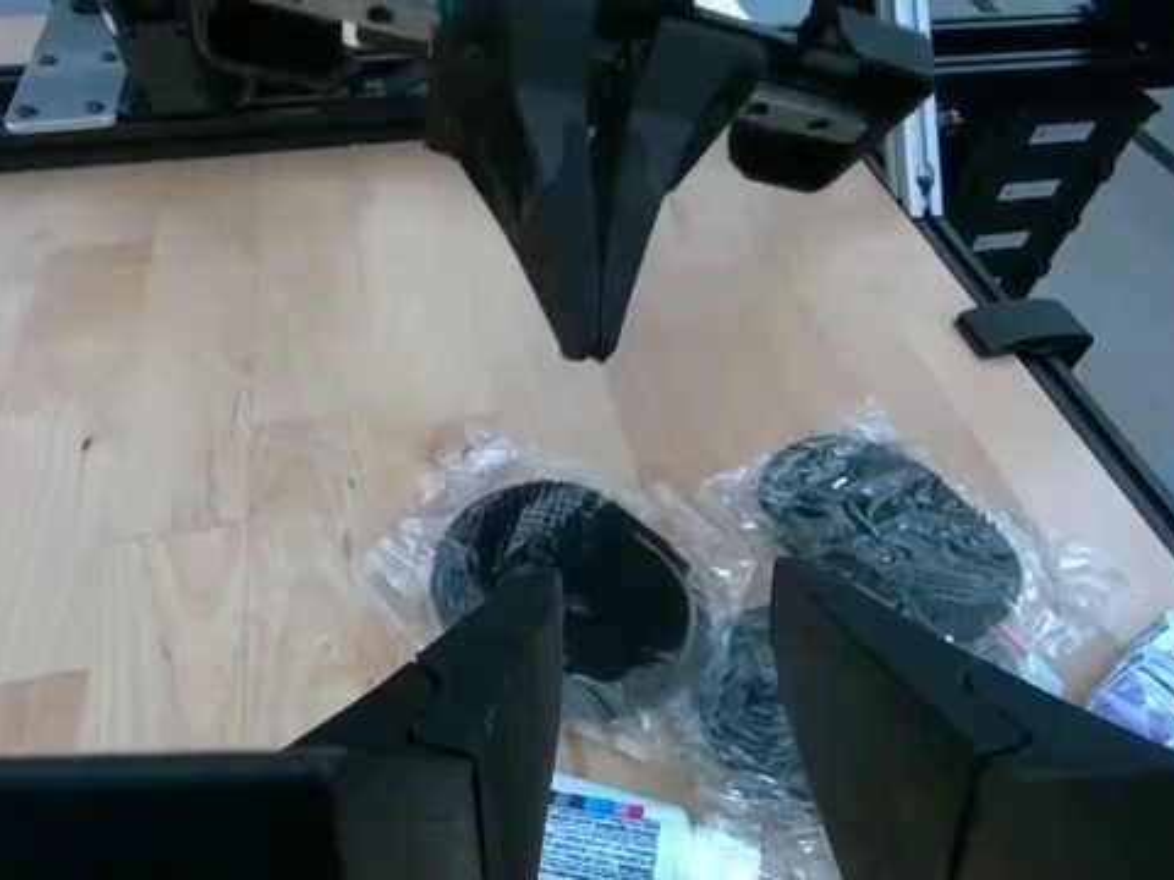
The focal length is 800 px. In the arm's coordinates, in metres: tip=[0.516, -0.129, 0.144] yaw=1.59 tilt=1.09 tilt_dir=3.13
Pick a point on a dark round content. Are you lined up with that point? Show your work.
Dark round content: pixel (862, 509)
Where the gripper would land if lowered vertically: (602, 852)
Error right in the image ≈ 0.091 m
Error up in the image ≈ 0.111 m
Image right, in the arm's axes = (cos(yaw), sin(yaw)) = (cos(1.59), sin(1.59)) = (-0.019, 1.000)
Image up, in the arm's axes = (-sin(yaw), cos(yaw)) = (-1.000, -0.019)
Move = error right × image right + error up × image up = 0.091 × (-0.019, 1.000) + 0.111 × (-1.000, -0.019) = (-0.113, 0.089) m
New position = tip + move = (0.516, -0.129) + (-0.113, 0.089) = (0.403, -0.040) m
Distance to move = √((-0.113)² + 0.089²) = 0.144 m
Lined up (within 0.02 m)? 0.144 ≥ 0.02, so no
